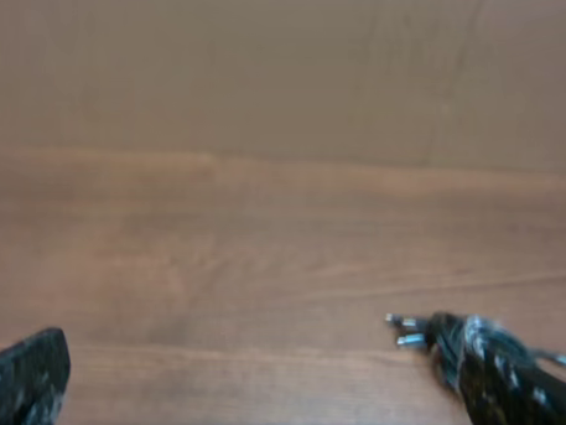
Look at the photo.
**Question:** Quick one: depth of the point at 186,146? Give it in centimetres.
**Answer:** 67.0 centimetres.

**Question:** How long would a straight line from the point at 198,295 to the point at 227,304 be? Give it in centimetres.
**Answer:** 3.3 centimetres.

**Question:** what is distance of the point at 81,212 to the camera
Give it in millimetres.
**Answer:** 527 millimetres.

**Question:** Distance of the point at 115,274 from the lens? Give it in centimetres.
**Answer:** 45.0 centimetres.

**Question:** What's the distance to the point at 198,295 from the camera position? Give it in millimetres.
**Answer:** 438 millimetres.

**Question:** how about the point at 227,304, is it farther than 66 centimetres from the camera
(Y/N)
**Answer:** N.

